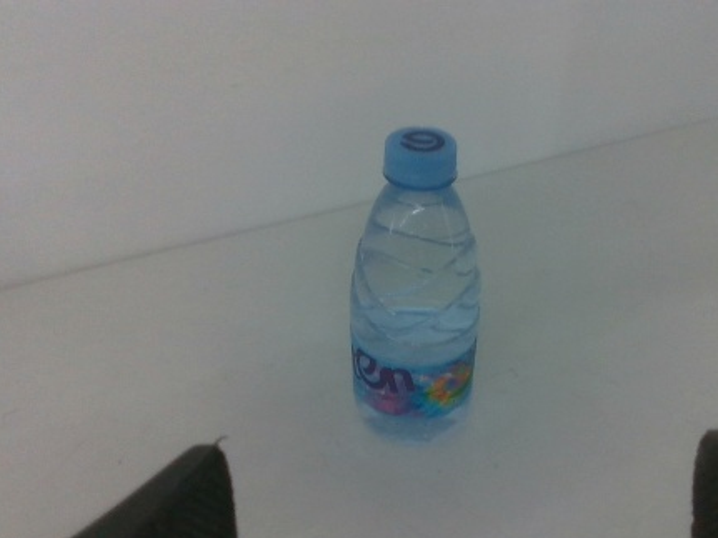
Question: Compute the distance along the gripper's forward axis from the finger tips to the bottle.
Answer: 21.1 cm.

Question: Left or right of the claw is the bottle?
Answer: Left.

